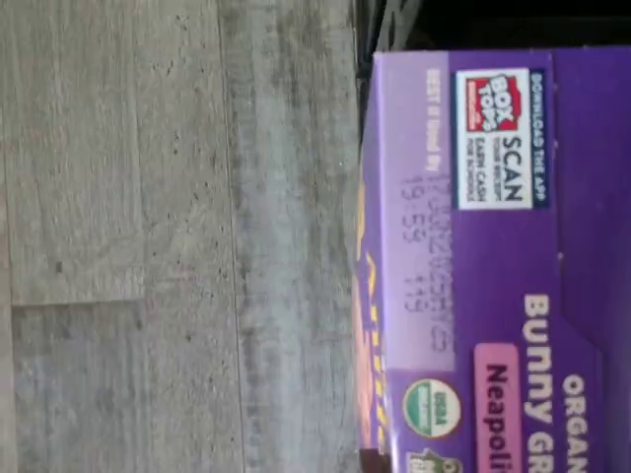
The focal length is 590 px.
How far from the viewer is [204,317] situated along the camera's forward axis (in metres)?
0.378

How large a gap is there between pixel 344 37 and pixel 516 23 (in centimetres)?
15.3

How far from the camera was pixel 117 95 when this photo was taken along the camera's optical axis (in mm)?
381

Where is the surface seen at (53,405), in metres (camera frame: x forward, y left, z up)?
(0.376, 0.170, -0.099)

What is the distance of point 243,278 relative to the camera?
37.9 centimetres

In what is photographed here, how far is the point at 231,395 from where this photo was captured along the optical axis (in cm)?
37.7

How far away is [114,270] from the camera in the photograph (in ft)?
1.242

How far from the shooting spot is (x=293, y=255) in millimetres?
380

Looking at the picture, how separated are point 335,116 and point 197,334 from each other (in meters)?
0.165

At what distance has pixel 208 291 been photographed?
379mm

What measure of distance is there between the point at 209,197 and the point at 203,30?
0.107 meters

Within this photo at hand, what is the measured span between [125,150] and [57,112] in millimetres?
49

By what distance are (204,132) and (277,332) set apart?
13.6cm

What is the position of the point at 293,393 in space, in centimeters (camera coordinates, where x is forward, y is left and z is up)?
(37.8, 2.0, -9.3)

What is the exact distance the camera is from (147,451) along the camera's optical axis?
376 millimetres

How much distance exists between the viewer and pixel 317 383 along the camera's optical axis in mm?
379

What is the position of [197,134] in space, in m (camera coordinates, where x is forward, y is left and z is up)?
(0.381, 0.081, 0.072)

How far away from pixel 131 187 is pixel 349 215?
0.140 m
